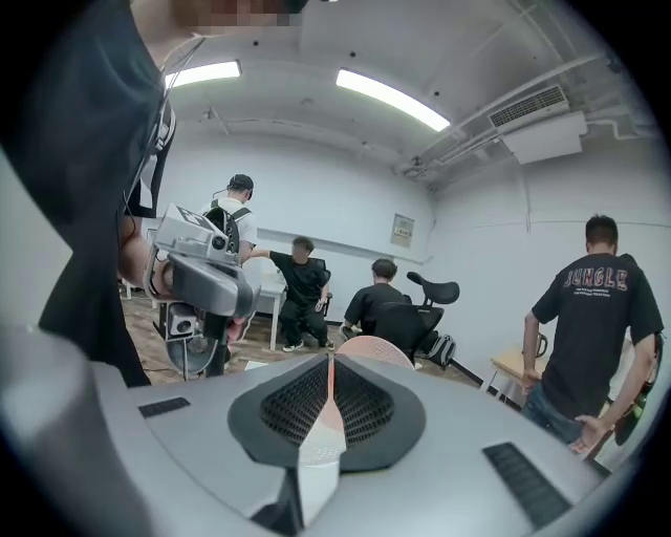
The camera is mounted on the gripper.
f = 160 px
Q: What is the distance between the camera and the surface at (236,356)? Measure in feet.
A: 5.0 ft
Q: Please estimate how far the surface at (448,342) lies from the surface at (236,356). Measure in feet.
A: 9.6 ft
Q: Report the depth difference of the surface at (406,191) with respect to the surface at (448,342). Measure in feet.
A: 2.2 ft
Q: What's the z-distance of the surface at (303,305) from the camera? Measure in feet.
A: 6.0 ft
